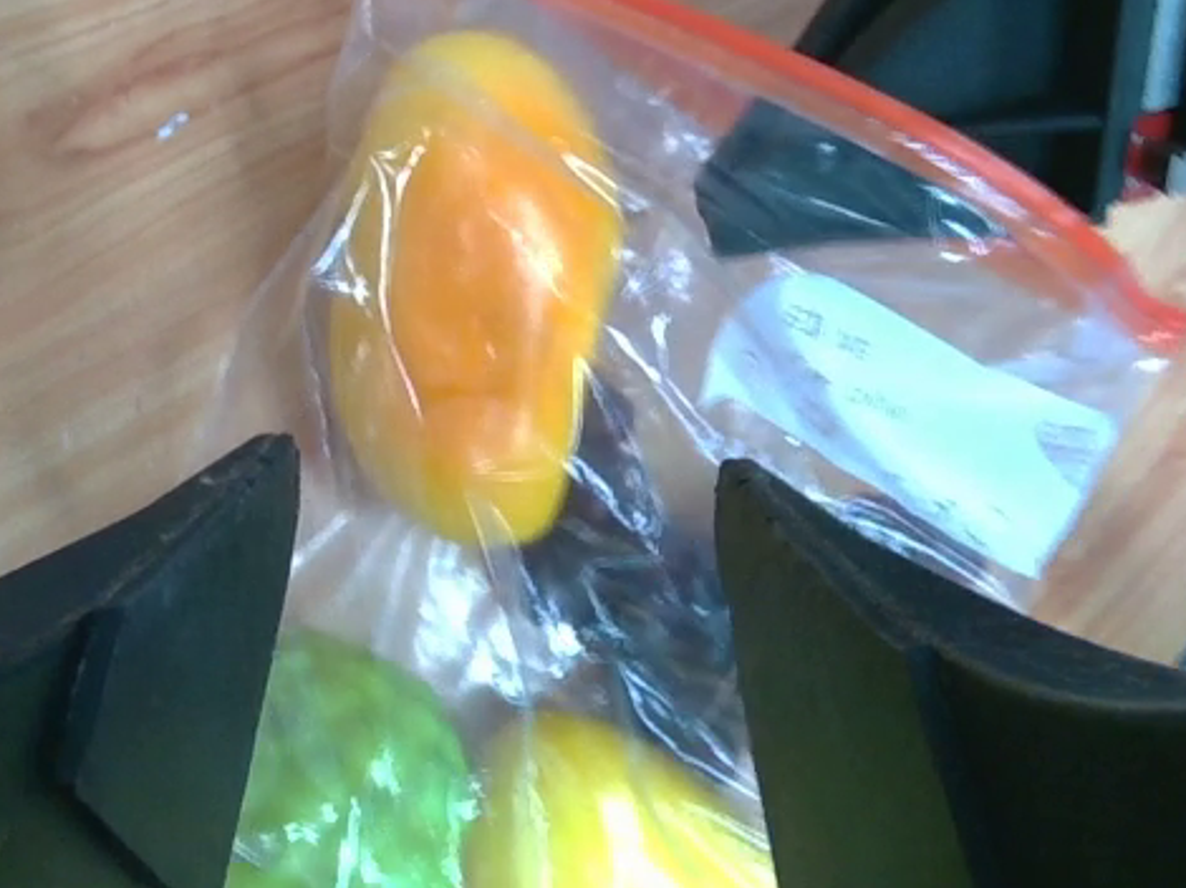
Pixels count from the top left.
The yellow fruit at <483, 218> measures 6.0 cm across.
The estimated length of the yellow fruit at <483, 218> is 10.8 cm.
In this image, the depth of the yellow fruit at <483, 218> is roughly 21.3 cm.
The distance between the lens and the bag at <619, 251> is 21.7 cm.
